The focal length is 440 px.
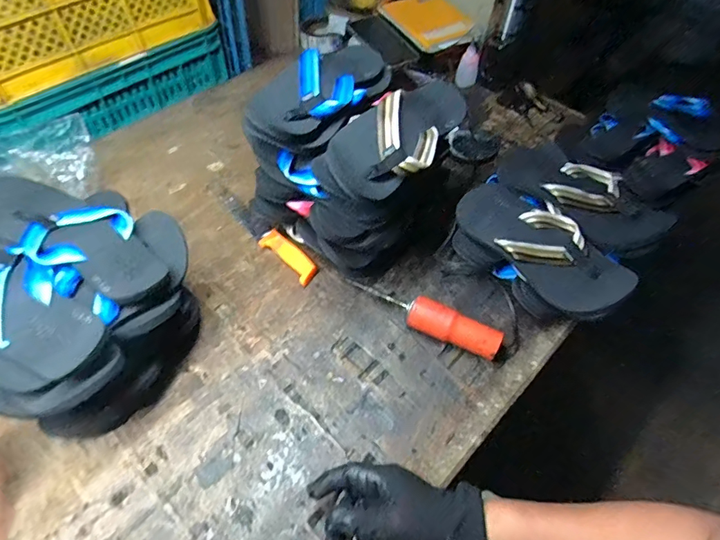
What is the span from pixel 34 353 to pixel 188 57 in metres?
0.76

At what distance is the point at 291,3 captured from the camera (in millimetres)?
1016

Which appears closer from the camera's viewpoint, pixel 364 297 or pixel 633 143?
pixel 364 297

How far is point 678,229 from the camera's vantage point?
579 mm

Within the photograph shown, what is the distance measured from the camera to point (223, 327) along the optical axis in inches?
24.46

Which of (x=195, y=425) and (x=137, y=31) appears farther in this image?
(x=137, y=31)

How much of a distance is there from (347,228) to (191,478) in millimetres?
349

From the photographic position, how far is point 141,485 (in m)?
0.50

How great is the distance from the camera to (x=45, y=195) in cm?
55.6

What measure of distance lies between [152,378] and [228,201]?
0.34 metres

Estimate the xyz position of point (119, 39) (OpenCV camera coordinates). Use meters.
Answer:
(-0.460, -0.442, 0.848)

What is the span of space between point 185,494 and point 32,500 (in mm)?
167

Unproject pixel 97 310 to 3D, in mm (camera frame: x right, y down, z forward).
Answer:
(-282, 43, 474)

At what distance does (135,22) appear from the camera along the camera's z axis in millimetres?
852

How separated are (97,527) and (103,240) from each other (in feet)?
1.03

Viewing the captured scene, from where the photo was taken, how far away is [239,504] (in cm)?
49.4

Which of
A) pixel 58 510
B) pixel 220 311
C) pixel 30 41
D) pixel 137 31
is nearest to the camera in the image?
pixel 58 510

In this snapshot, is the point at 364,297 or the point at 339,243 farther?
the point at 364,297

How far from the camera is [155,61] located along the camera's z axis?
3.001 feet

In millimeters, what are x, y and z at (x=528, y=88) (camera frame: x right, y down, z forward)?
(343, -371, 903)

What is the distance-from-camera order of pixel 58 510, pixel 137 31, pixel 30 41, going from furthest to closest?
pixel 137 31 → pixel 30 41 → pixel 58 510

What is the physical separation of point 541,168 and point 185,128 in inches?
26.56

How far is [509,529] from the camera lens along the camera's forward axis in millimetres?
413
